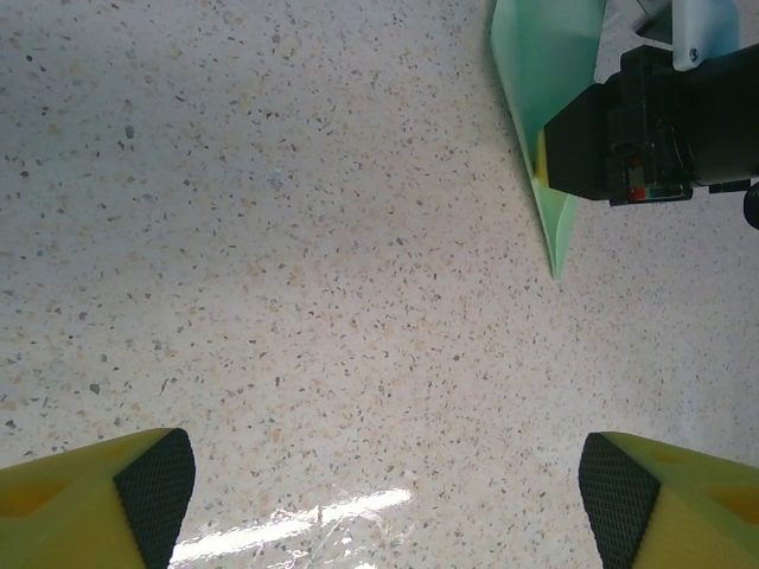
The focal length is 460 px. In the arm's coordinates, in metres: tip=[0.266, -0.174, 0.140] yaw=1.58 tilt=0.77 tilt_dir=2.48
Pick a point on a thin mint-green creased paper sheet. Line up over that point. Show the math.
Thin mint-green creased paper sheet: pixel (543, 40)
Where the gripper would land: (237, 386)
Error right in the picture ≈ 0.186 m
Error up in the picture ≈ 0.217 m
Picture right, in the arm's axes = (cos(yaw), sin(yaw)) = (cos(1.58), sin(1.58)) = (-0.009, 1.000)
Picture up, in the arm's axes = (-sin(yaw), cos(yaw)) = (-1.000, -0.009)
Move = error right × picture right + error up × picture up = 0.186 × (-0.009, 1.000) + 0.217 × (-1.000, -0.009) = (-0.219, 0.184) m
Target = tip + move = (0.266, -0.174) + (-0.219, 0.184) = (0.047, 0.010) m
Length of the move = √((-0.219)² + 0.184²) = 0.286 m
Lined up to begin with (within 0.02 m)? 0.286 ≥ 0.02, so no
